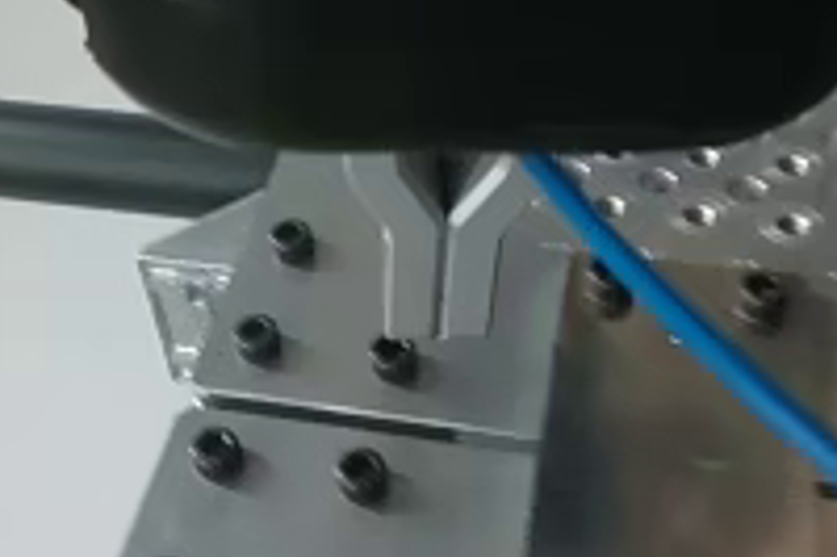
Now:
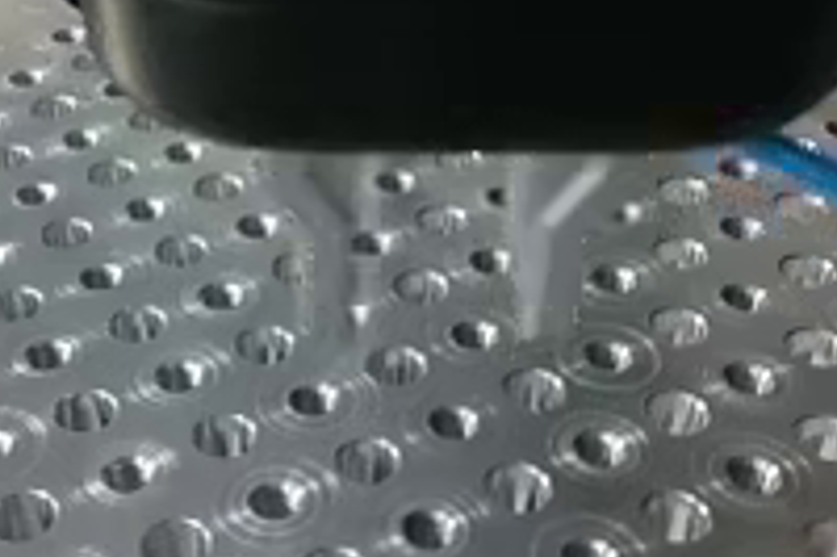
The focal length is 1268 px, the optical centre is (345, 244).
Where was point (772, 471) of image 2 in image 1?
out of view
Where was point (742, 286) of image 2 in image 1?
out of view
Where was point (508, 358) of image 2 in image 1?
out of view
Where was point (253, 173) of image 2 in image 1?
out of view
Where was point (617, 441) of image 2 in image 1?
out of view
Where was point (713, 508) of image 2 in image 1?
out of view
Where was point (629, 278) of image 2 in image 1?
out of view
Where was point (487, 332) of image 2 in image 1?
out of view
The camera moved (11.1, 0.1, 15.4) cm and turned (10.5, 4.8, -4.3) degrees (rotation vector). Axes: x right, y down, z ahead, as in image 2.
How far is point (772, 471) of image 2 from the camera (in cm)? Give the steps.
Match in image 1: out of view, so can't triangulate
Depth: about 17.1 cm
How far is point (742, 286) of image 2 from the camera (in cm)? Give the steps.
Match in image 1: out of view, so can't triangulate
Depth: about 20.4 cm
